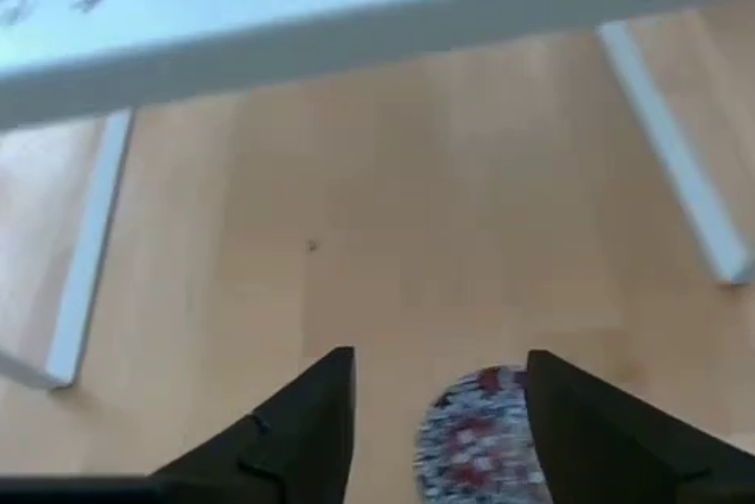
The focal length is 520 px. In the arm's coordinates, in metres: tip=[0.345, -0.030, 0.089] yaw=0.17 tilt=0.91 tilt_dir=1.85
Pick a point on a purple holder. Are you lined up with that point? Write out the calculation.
Purple holder: pixel (488, 463)
Spot straight below the gripper: (457, 448)
Gap right in the picture ≈ 0.009 m
Gap up in the picture ≈ -0.005 m
Picture right, in the arm's axes = (cos(yaw), sin(yaw)) = (cos(0.17), sin(0.17)) = (0.986, 0.169)
Picture up, in the arm's axes = (-sin(yaw), cos(yaw)) = (-0.169, 0.986)
Move = gap right * picture right + gap up * picture up = 0.009 * (0.986, 0.169) + (-0.005) * (-0.169, 0.986) = (0.010, -0.003) m
Target = tip + move = (0.345, -0.030) + (0.010, -0.003) = (0.355, -0.033) m
Length of the move = sqrt(0.010^2 + (-0.003)^2) = 0.010 m
Lined up (within 0.02 m)? 0.010 < 0.02, so yes
